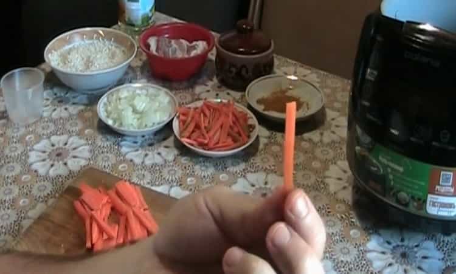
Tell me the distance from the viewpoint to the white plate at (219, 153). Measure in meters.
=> That's 2.09 metres.
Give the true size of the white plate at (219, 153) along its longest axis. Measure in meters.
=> 0.17 metres, roughly.
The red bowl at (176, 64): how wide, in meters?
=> My estimate is 0.15 metres.
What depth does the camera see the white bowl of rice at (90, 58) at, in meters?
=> The white bowl of rice at (90, 58) sits about 2.32 metres away.
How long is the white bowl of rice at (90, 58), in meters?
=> About 0.19 metres.
